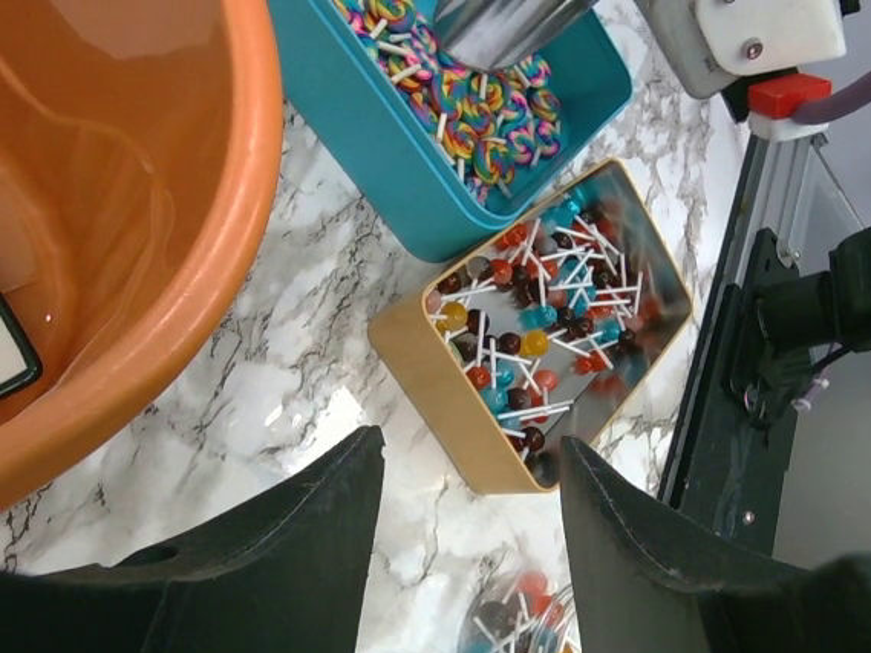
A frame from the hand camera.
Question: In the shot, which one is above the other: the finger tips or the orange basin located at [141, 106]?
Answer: The orange basin located at [141, 106].

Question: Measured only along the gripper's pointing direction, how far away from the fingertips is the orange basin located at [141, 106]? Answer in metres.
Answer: ~0.045 m.

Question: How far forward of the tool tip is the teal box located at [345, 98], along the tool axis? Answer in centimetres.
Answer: ~18.7 cm.

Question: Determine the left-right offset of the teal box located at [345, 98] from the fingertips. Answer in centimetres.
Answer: Left by 6.1 cm.

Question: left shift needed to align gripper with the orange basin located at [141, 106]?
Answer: Yes.

